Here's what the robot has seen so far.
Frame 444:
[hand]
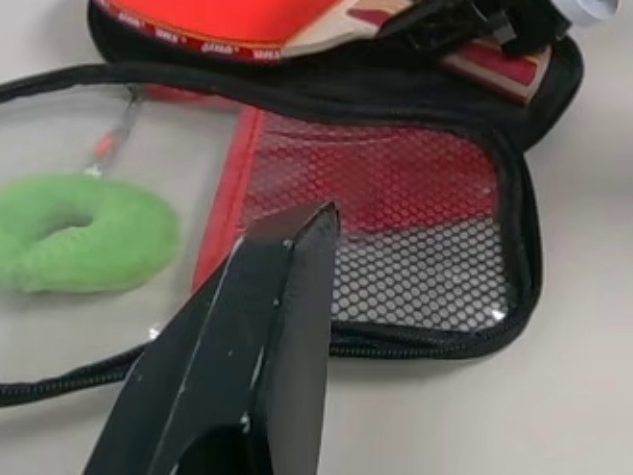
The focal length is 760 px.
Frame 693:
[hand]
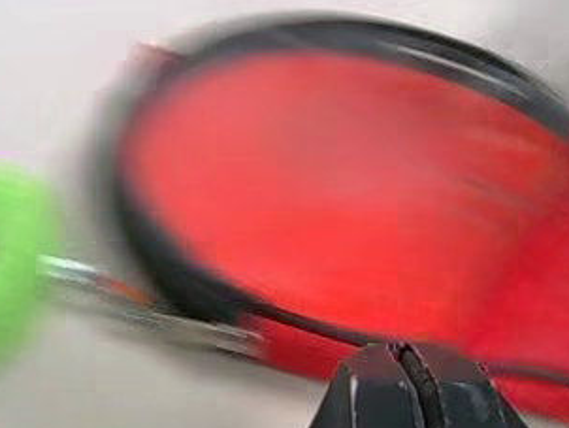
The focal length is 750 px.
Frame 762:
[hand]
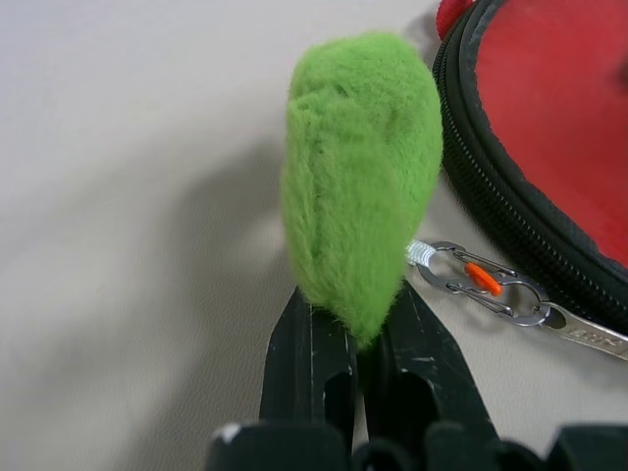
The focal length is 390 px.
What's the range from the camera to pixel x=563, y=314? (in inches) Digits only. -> 4.0
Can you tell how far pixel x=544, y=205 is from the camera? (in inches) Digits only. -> 4.2
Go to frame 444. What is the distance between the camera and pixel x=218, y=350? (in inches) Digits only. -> 2.7
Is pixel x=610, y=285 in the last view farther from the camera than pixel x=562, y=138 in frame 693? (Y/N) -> N
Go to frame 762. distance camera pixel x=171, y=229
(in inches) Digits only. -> 5.0
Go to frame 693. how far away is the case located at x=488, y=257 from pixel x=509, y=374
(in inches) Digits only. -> 1.8
